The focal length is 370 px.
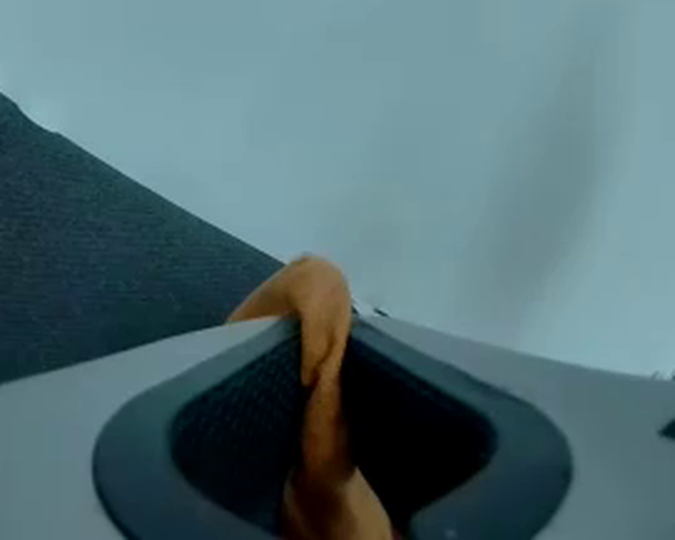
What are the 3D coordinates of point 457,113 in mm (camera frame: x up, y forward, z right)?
(166, 378, 135)

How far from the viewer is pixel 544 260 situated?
1.865ft

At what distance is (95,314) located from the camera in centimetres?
28.5

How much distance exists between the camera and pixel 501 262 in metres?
0.535

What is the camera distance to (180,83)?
0.282m

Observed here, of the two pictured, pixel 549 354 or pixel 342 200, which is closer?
pixel 342 200

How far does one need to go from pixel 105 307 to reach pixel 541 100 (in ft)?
1.701

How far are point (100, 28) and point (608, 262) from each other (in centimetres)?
85.1

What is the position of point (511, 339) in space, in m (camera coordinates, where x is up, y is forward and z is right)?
(-0.133, 0.656, 0.299)

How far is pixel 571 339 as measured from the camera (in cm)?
75.0

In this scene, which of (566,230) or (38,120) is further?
(566,230)

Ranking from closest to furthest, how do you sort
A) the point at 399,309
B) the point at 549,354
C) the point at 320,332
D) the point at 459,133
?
the point at 320,332 → the point at 459,133 → the point at 399,309 → the point at 549,354

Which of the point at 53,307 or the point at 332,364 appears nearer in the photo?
the point at 332,364

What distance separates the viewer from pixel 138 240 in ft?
0.980

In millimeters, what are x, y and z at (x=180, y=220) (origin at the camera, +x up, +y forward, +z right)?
(40, 331, -144)

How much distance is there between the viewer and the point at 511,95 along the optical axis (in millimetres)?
387

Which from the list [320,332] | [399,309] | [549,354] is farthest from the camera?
[549,354]

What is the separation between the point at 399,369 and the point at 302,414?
3.6 cm

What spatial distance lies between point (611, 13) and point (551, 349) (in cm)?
61.7

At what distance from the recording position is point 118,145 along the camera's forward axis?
29.7 cm

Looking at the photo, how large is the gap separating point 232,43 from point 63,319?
0.275 metres

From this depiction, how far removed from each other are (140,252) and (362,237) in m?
0.236

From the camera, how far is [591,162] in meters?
0.493
